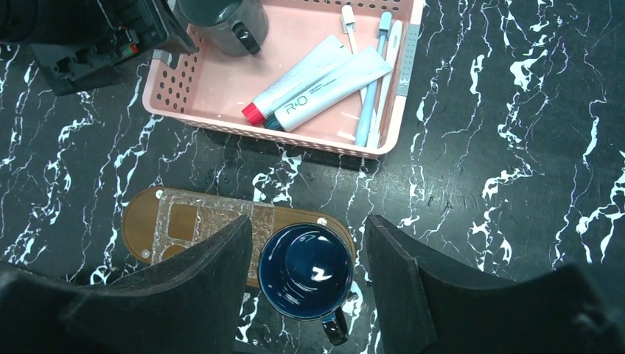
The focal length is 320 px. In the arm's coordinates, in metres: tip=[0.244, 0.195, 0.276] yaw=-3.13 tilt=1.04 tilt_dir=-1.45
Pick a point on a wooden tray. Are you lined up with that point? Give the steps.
Wooden tray: at (141, 222)
Going straight down, the gripper lands at: (339, 224)
Error right in the picture ≈ -0.260 m
Error up in the picture ≈ 0.006 m
Picture right, in the arm's axes = (cos(yaw), sin(yaw)) = (cos(-3.13), sin(-3.13)) = (-1.000, -0.012)
Picture up, in the arm's axes = (-sin(yaw), cos(yaw)) = (0.012, -1.000)
Move = error right × picture right + error up × picture up = -0.260 × (-1.000, -0.012) + 0.006 × (0.012, -1.000) = (0.260, -0.003) m
Goal = tip + move = (0.244, 0.195) + (0.260, -0.003) = (0.504, 0.192) m
Distance to move = √(0.260² + (-0.003)²) = 0.260 m
Lined up (within 0.02 m)? 0.260 ≥ 0.02, so no
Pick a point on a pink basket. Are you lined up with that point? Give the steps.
Pink basket: at (295, 136)
Going straight down, the gripper lands at: (339, 224)
Error right in the picture ≈ -0.040 m
Error up in the picture ≈ 0.092 m
Picture right, in the arm's axes = (cos(yaw), sin(yaw)) = (cos(-3.13), sin(-3.13)) = (-1.000, -0.012)
Picture up, in the arm's axes = (-sin(yaw), cos(yaw)) = (0.012, -1.000)
Move = error right × picture right + error up × picture up = -0.040 × (-1.000, -0.012) + 0.092 × (0.012, -1.000) = (0.041, -0.092) m
Goal = tip + move = (0.244, 0.195) + (0.041, -0.092) = (0.285, 0.103) m
Distance to move = √(0.041² + (-0.092)²) = 0.101 m
Lined up (within 0.02 m)? 0.101 ≥ 0.02, so no
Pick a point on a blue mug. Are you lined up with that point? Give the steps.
Blue mug: at (306, 273)
Going straight down, the gripper lands at: (339, 224)
Error right in the picture ≈ -0.037 m
Error up in the picture ≈ -0.054 m
Picture right, in the arm's axes = (cos(yaw), sin(yaw)) = (cos(-3.13), sin(-3.13)) = (-1.000, -0.012)
Picture up, in the arm's axes = (-sin(yaw), cos(yaw)) = (0.012, -1.000)
Move = error right × picture right + error up × picture up = -0.037 × (-1.000, -0.012) + (-0.054) × (0.012, -1.000) = (0.036, 0.054) m
Goal = tip + move = (0.244, 0.195) + (0.036, 0.054) = (0.280, 0.249) m
Distance to move = √(0.036² + 0.054²) = 0.065 m
Lined up (within 0.02 m)? 0.065 ≥ 0.02, so no
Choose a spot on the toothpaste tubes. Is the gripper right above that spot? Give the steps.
Toothpaste tubes: at (325, 82)
Going straight down, the gripper lands at: (339, 224)
Error right in the picture ≈ -0.014 m
Error up in the picture ≈ 0.177 m
Picture right, in the arm's axes = (cos(yaw), sin(yaw)) = (cos(-3.13), sin(-3.13)) = (-1.000, -0.012)
Picture up, in the arm's axes = (-sin(yaw), cos(yaw)) = (0.012, -1.000)
Move = error right × picture right + error up × picture up = -0.014 × (-1.000, -0.012) + 0.177 × (0.012, -1.000) = (0.016, -0.177) m
Goal = tip + move = (0.244, 0.195) + (0.016, -0.177) = (0.260, 0.018) m
Distance to move = √(0.016² + (-0.177)²) = 0.178 m
Lined up (within 0.02 m)? 0.178 ≥ 0.02, so no
